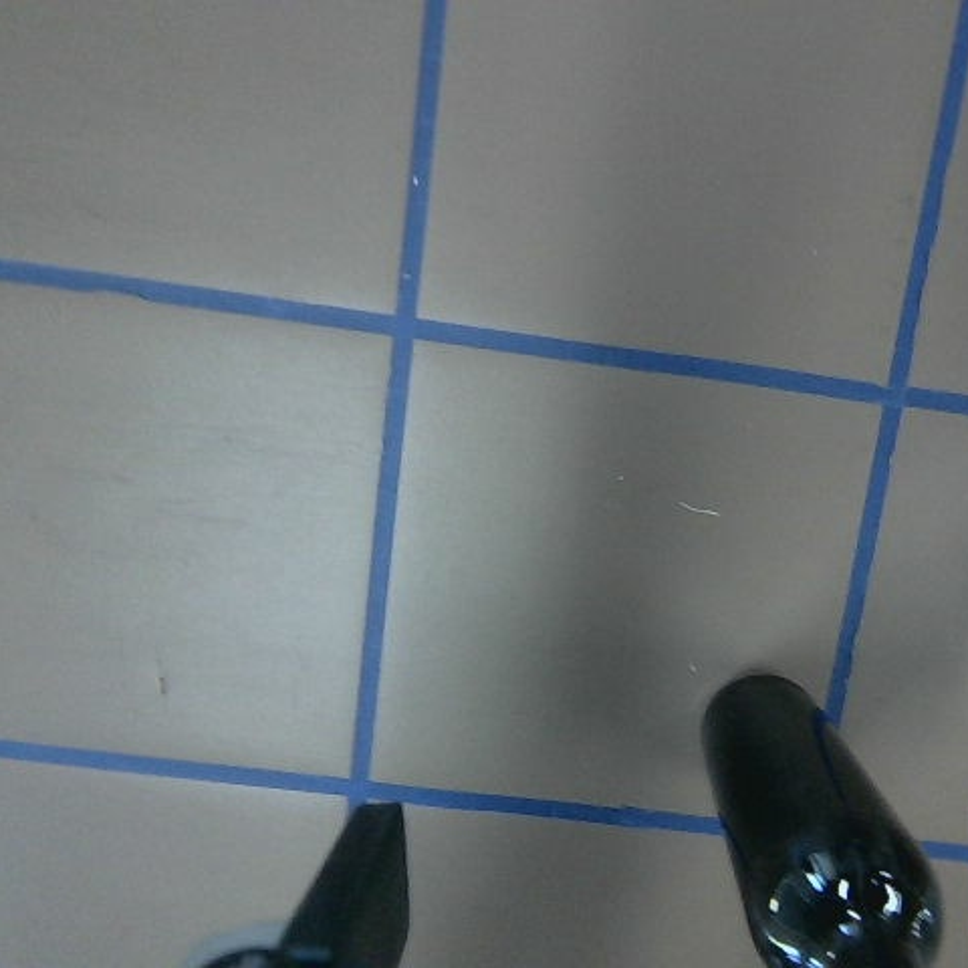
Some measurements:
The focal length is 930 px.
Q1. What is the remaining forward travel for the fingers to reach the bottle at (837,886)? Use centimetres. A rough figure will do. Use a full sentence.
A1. Along the gripper's pointing direction, the bottle at (837,886) lies ahead of the fingertips by 16cm.

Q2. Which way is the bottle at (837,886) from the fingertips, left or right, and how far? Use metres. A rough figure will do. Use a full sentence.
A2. The left/right gap between the gripper fingers and the bottle at (837,886) measures 0.07m to the right.

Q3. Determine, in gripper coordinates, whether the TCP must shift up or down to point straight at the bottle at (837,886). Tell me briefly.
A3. Go down.

